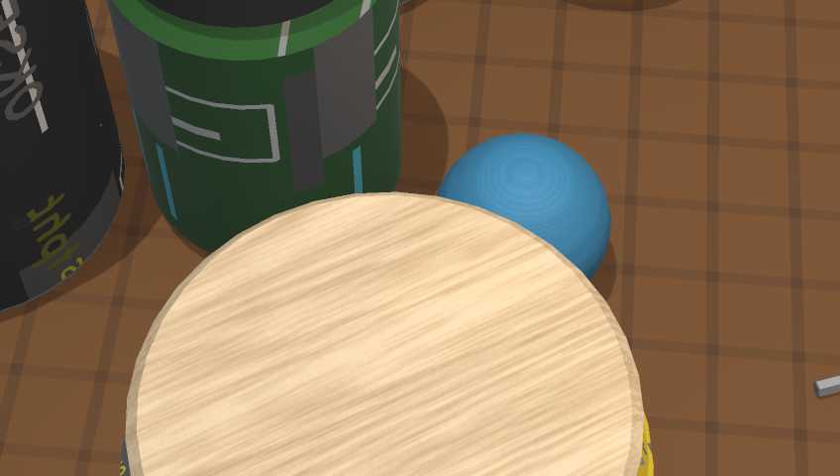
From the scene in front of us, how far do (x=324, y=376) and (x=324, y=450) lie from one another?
13mm

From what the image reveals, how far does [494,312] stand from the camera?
10.90 inches

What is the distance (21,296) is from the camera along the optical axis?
39.3cm

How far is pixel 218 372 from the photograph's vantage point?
0.271 m

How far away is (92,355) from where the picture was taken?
1.292 feet

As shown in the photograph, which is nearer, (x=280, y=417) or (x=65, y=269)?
(x=280, y=417)

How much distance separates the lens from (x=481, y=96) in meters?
0.432

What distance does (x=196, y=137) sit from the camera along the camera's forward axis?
361mm

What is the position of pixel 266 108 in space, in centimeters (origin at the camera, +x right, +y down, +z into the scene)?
(-3.1, -2.6, 34.9)

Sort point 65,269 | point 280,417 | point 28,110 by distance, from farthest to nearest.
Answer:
1. point 65,269
2. point 28,110
3. point 280,417

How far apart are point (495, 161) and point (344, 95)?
39 millimetres

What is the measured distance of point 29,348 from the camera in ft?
1.295

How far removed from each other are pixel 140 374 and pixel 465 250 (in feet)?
0.182

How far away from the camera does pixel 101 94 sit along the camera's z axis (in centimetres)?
38.4

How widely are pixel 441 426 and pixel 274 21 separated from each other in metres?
0.100

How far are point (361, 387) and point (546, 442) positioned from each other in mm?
30

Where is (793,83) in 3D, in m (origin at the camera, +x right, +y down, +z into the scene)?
(0.093, -0.038, 0.435)

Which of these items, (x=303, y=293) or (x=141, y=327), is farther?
(x=141, y=327)

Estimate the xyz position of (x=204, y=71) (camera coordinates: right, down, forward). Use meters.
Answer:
(-0.042, -0.032, 0.340)

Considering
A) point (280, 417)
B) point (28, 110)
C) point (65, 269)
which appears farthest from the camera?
point (65, 269)

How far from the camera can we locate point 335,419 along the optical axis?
0.267 metres

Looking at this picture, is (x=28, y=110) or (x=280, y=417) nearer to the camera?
(x=280, y=417)

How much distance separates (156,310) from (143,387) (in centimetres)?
13.1
